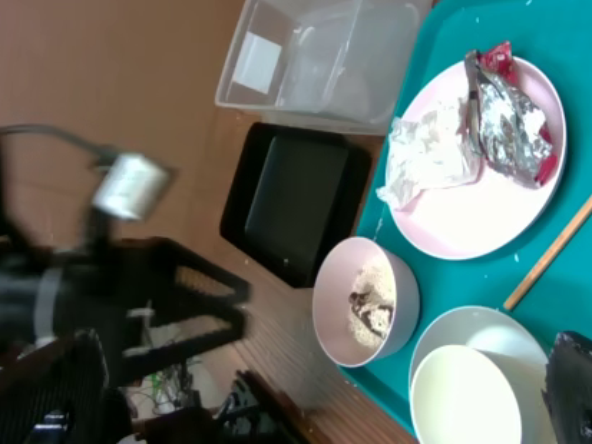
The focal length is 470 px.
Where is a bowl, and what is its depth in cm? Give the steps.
Location: (359, 252)
Endpoints: (366, 239), (366, 363)
Span in the image = 363 − 239 = 124 px
Physical span ≈ 11.7 cm
Depth = focal length × physical span / span in the image = 470 × 11.7 / 124 = 44.3 cm
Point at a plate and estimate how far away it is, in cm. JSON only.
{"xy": [460, 221], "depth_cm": 41.3}
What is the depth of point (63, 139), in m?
0.813
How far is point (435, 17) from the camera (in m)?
0.496
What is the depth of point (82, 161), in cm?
83.7
